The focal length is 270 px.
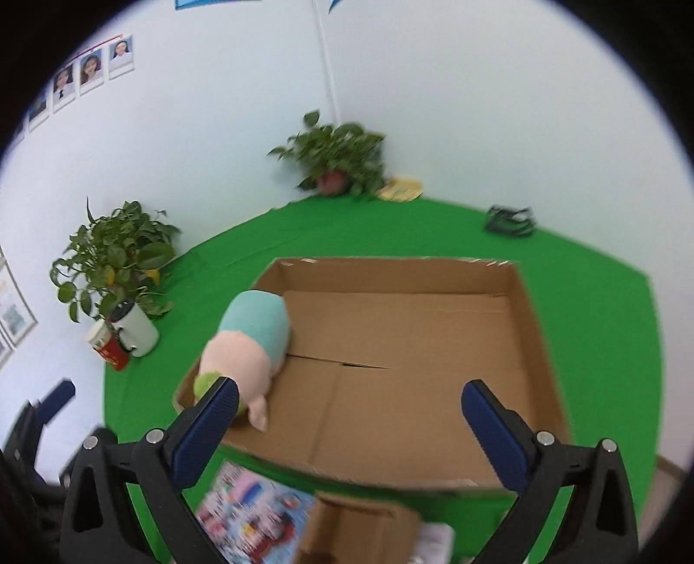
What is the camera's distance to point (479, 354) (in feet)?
1.094

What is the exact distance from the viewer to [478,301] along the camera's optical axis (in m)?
0.416

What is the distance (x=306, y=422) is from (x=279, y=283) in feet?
0.948

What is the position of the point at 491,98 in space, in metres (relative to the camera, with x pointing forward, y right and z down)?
(0.539, 0.426, -0.606)

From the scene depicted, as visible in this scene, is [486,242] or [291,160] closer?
[486,242]

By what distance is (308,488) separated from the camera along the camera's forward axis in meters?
0.231

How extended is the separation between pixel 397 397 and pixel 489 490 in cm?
16.5

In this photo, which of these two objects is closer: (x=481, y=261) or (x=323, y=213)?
(x=481, y=261)

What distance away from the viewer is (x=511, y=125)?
0.550m

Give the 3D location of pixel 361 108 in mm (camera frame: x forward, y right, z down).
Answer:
(915, 51, -814)

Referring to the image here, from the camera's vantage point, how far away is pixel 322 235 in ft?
2.528

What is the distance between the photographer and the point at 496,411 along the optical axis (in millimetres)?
76

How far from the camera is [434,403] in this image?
29.2cm

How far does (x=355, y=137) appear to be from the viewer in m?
0.924

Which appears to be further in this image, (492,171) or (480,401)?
(492,171)

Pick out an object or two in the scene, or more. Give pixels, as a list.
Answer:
- small carton [359, 534]

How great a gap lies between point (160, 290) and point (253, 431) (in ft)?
2.032

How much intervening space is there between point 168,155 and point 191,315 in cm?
63.1
